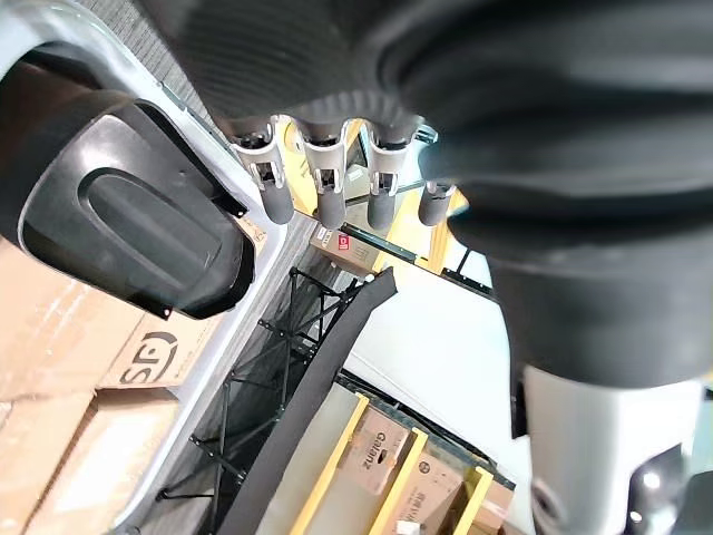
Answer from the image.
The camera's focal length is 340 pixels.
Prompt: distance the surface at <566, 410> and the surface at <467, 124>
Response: Approx. 3.4 in

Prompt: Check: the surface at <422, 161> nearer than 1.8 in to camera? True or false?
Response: False

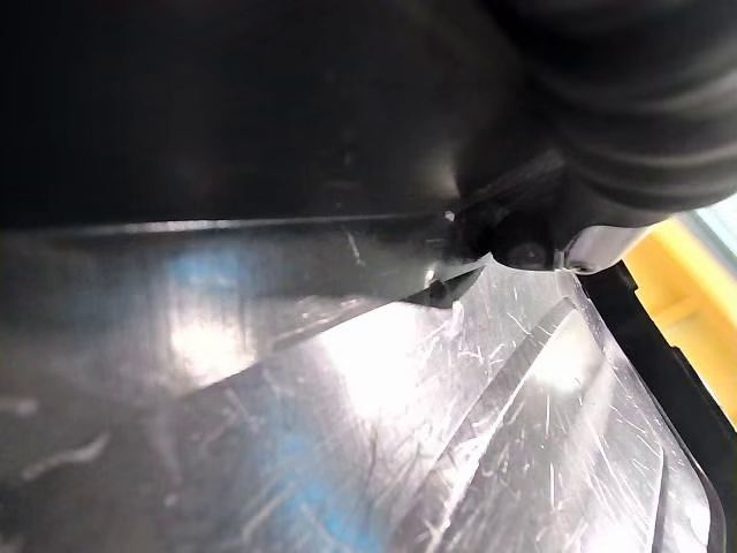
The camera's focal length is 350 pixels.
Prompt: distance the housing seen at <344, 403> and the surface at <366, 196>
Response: Approx. 1.6 in

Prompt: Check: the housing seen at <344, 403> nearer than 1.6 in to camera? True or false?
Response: False

